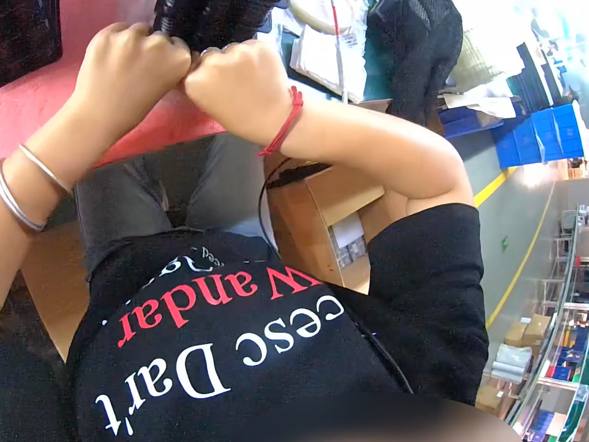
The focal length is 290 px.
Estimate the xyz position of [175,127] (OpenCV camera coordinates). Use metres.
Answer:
(-0.108, -0.087, 0.239)

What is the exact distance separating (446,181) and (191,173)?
1.686 feet

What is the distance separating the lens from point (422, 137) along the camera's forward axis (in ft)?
0.840

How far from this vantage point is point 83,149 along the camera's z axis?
0.480 ft

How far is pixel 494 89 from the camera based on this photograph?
0.623 m

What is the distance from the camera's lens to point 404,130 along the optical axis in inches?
9.74

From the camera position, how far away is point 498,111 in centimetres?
63.9

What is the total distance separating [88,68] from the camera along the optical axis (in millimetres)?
131

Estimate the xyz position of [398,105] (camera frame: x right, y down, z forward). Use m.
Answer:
(0.163, -0.177, 0.400)

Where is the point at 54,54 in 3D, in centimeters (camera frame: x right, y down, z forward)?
(-22.9, -17.1, 17.1)

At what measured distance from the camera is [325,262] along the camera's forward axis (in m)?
0.932

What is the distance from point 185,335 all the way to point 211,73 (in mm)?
187

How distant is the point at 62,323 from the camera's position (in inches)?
7.98

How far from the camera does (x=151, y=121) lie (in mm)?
223
